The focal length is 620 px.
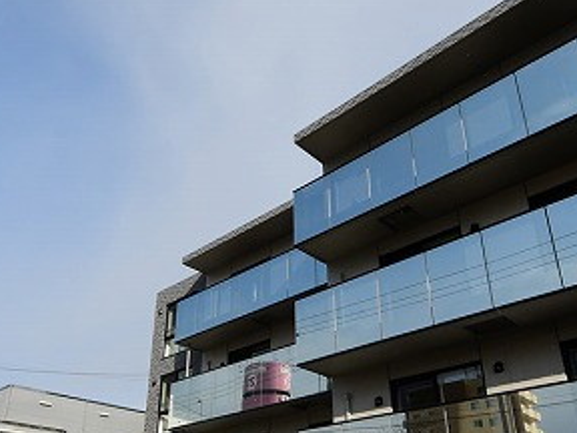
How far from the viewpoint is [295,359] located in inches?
565

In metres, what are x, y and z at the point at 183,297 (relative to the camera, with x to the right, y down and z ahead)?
(-3.82, 3.09, 22.06)

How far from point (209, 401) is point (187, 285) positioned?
7064mm

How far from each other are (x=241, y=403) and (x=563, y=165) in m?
10.1

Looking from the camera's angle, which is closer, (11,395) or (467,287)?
(467,287)

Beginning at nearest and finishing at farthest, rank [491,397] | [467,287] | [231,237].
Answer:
[491,397], [467,287], [231,237]

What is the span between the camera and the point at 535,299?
10.8m

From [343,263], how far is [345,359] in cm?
313

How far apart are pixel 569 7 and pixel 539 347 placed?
23.9 feet

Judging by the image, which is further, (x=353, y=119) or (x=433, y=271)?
(x=353, y=119)

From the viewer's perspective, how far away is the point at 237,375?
17.3 metres

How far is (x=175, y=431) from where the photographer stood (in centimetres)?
1966

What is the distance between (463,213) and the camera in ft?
46.3

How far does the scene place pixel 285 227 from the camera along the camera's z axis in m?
19.9

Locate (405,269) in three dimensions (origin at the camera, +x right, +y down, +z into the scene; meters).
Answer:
(2.46, 1.21, 12.91)

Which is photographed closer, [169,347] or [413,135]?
[413,135]

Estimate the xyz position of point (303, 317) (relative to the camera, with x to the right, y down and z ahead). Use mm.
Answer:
(362, 2504, 14475)

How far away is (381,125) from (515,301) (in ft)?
23.3

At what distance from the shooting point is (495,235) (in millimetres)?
11731

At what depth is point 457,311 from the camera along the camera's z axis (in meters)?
11.7

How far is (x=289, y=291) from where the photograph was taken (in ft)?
57.5

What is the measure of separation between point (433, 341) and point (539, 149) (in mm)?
4373

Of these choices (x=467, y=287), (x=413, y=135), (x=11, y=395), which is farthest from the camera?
(x=11, y=395)
